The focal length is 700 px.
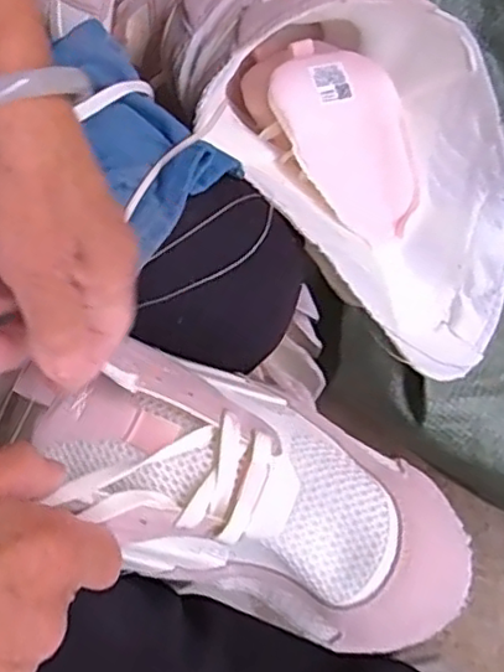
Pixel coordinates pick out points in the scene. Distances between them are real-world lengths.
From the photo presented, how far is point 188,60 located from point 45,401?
20.4 cm

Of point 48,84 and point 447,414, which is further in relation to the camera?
point 447,414

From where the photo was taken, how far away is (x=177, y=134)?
34.5cm

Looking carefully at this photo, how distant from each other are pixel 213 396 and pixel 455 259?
18.3 centimetres

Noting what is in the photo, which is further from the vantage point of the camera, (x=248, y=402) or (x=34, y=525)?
(x=248, y=402)

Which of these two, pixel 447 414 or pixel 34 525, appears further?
pixel 447 414

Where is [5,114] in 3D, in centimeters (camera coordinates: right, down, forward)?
(-8.2, -7.3, 21.6)

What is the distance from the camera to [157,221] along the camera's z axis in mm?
323

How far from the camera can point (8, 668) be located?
0.251 meters

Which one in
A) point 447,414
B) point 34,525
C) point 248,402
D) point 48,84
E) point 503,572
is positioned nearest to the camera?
point 48,84

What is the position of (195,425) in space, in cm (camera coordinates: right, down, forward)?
(-2.7, 3.6, 32.3)

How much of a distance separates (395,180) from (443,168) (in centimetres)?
3.5

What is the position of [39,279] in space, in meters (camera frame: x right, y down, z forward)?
(-0.074, -0.020, 0.237)

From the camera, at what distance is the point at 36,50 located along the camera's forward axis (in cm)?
22.0

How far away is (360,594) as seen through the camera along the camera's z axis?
321mm

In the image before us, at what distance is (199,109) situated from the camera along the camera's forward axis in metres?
0.350

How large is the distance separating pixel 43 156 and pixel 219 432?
0.483ft

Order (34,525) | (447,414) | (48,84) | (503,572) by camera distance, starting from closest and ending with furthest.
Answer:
(48,84), (34,525), (447,414), (503,572)

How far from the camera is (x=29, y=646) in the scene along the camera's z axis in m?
0.251

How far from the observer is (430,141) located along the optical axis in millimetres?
436

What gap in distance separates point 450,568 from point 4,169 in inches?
9.57

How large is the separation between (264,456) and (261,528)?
1.09 inches

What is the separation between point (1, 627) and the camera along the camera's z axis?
242 millimetres
